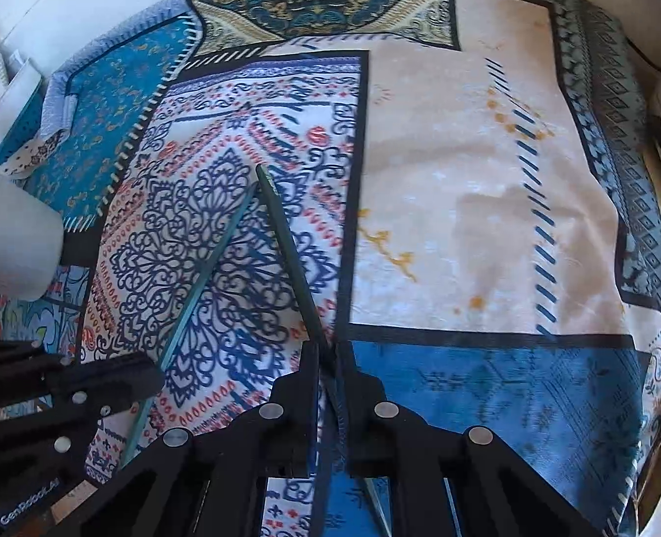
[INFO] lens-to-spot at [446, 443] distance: 6.6 cm
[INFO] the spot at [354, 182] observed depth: 15.1 cm
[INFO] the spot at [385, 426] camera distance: 7.2 cm
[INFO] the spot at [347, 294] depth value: 13.6 cm
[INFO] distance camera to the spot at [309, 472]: 6.6 cm
